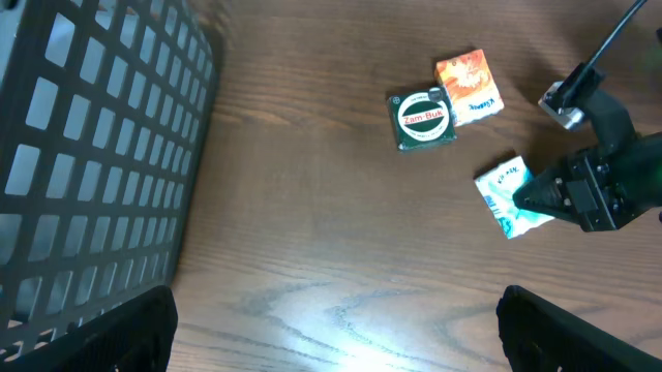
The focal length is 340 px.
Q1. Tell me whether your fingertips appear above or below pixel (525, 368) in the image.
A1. above

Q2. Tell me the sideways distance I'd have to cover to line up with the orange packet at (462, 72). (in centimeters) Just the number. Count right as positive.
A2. +14.3

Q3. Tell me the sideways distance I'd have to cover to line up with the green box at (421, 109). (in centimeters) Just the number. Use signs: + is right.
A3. +9.7

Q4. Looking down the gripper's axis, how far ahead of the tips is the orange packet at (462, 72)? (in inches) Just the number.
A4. 12.6

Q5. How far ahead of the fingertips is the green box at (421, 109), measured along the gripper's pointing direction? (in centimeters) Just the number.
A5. 30.2

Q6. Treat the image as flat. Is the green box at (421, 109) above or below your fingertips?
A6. above

